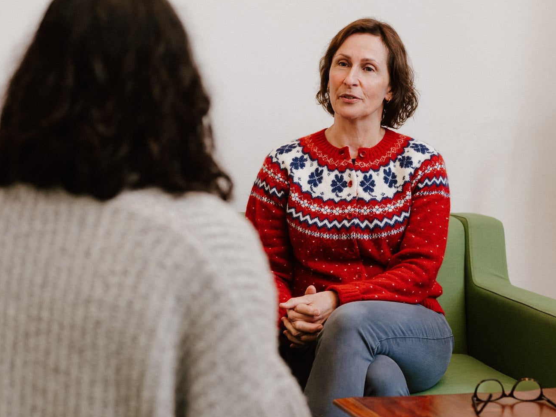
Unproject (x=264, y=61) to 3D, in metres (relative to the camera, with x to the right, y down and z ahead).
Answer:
(-0.04, -0.48, 2.49)

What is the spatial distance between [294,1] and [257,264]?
6.12 feet

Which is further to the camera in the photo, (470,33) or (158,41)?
(470,33)

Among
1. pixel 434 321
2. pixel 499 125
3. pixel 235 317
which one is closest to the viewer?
pixel 235 317

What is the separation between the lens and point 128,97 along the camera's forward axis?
760 millimetres

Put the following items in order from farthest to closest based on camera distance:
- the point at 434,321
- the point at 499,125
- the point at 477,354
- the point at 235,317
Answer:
the point at 499,125 → the point at 477,354 → the point at 434,321 → the point at 235,317

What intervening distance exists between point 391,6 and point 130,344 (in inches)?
82.1

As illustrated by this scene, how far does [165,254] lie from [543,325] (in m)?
1.47

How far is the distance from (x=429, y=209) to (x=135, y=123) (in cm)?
135

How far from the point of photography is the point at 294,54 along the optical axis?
2.50 meters

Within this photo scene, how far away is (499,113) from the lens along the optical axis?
2693 mm

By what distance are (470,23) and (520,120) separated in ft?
1.29

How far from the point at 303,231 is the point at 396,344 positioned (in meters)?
0.42

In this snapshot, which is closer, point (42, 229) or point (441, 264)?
point (42, 229)

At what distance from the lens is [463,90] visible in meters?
2.65

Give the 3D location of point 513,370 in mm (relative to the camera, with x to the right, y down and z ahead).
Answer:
(651, 447, 2074)

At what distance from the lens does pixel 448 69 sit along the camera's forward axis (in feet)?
8.65

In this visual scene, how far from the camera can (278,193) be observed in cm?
208

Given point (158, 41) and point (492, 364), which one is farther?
point (492, 364)

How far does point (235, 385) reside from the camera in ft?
2.40

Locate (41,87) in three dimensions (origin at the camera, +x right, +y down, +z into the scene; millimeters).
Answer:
(-236, -121, 762)

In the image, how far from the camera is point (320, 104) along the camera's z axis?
8.07 ft

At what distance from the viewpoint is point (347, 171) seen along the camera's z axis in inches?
80.3
